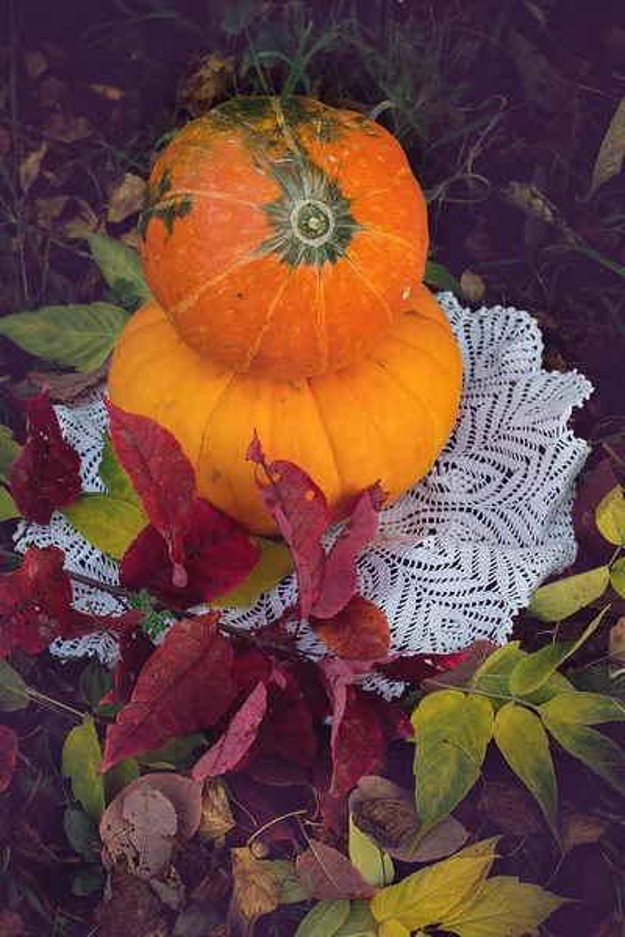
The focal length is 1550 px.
> Tell me the distance from the viewpoint to the red autumn leaf seen at (296, 520). In centimeters, please. Return JSON.
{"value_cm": 82.5}
> Depth check: which is nearer the camera, the surface at (492, 222) or the white lace doily seen at (439, 519)? Return JSON.
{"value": "white lace doily seen at (439, 519)"}
> What's the z-distance of the fallen leaf seen at (157, 478) from the camera? In centimeters, please. Return JSON.
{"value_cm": 82.8}
